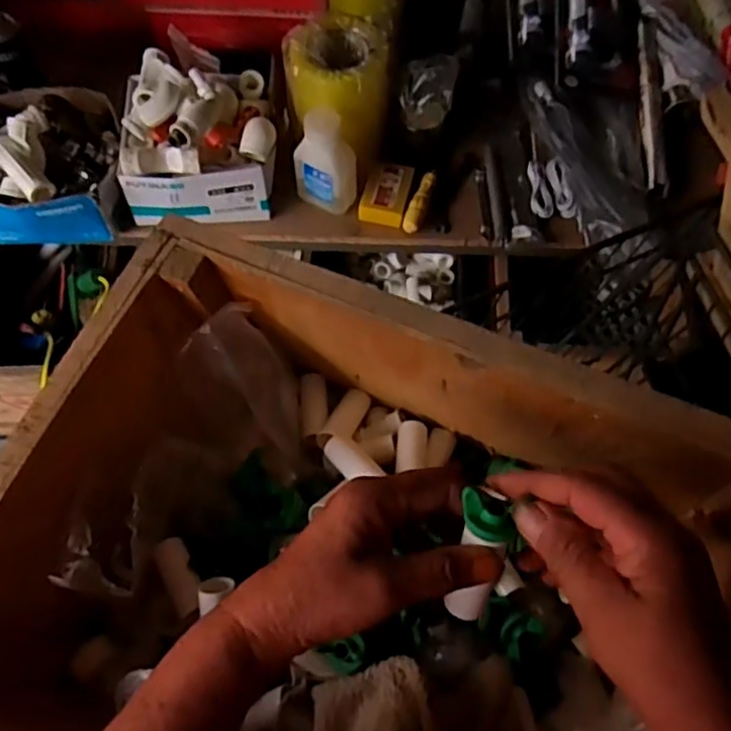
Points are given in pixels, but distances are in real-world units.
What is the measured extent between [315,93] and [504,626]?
723 mm

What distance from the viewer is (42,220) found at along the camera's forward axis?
2.995ft

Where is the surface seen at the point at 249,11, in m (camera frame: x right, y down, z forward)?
(-0.196, -0.597, 1.146)

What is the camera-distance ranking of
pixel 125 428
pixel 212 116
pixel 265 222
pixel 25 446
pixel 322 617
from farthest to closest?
pixel 265 222 > pixel 212 116 > pixel 125 428 > pixel 25 446 > pixel 322 617

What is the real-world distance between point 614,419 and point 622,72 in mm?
991

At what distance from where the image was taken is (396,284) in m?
1.342

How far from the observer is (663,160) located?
1.082 meters

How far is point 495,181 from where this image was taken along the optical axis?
3.460ft

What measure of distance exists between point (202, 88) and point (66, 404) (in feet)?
2.229

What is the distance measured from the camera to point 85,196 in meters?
0.907

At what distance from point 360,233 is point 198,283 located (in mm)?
615

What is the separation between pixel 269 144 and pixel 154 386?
1.960ft

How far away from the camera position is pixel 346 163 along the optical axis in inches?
37.47

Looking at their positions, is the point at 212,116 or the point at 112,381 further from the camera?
the point at 212,116

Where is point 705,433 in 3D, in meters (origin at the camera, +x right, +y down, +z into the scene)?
(0.174, 0.035, 0.339)

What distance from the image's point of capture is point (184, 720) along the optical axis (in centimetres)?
27.5

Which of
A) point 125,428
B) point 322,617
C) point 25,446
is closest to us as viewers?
point 322,617

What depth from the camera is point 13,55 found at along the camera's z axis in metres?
0.974

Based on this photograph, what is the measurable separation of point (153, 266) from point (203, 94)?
0.609 m

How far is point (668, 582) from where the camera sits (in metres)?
0.265

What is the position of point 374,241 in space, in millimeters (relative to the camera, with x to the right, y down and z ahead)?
(14, -188, 1015)

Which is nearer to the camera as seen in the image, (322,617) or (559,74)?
(322,617)

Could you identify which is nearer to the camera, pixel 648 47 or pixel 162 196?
pixel 162 196
